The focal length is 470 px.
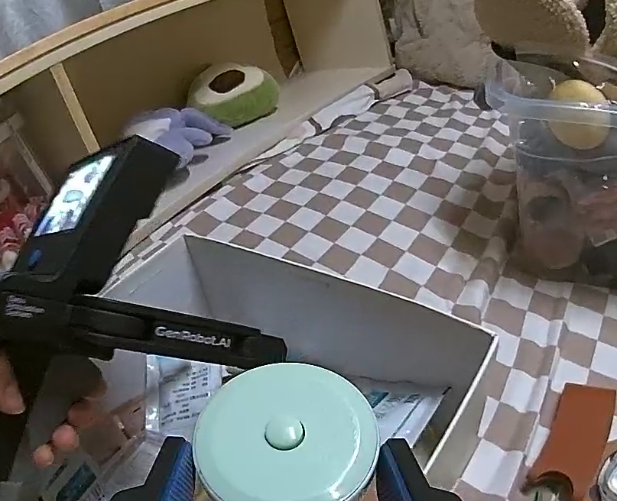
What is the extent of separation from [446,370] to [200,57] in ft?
2.702

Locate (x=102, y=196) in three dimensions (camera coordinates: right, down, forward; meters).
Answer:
(-0.085, -0.025, 0.184)

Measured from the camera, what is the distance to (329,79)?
2.909 feet

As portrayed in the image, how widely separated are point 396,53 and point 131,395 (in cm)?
77.1

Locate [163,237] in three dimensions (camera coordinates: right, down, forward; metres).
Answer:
(-0.177, -0.019, 0.562)

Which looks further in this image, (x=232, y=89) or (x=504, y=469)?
(x=232, y=89)

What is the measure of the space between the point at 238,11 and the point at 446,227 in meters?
0.710

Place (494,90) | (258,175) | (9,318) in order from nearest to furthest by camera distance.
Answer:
(9,318), (494,90), (258,175)

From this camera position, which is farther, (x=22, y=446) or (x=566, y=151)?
(x=566, y=151)

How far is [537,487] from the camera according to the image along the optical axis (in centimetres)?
23.7

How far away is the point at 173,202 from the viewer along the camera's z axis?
614mm

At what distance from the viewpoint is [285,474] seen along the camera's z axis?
3.81 inches

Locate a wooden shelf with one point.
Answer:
[130,56]

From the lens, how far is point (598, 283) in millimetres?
379

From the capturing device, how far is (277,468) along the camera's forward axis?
9.8cm

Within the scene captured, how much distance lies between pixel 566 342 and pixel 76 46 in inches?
21.67

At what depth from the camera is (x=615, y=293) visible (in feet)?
1.158

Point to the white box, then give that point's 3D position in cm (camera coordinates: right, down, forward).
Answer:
(322,301), at (0.9, 3.1, 29.2)

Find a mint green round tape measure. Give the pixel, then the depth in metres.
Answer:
(287, 434), 0.103 metres

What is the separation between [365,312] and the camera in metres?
0.273
